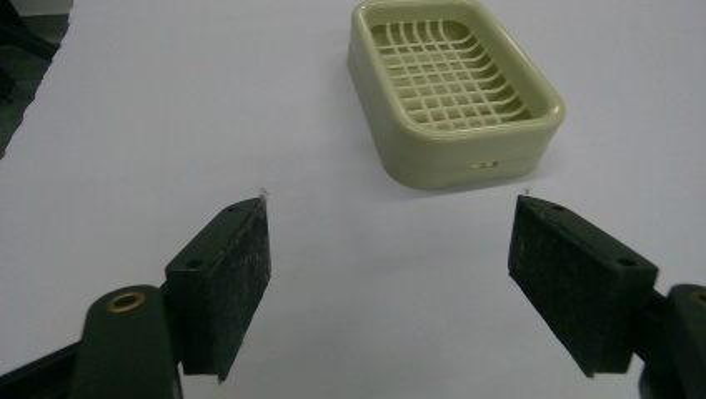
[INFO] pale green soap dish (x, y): x=453, y=92
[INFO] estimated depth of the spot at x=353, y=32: 20.7 cm
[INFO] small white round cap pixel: can't see any small white round cap
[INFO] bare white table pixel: x=169, y=125
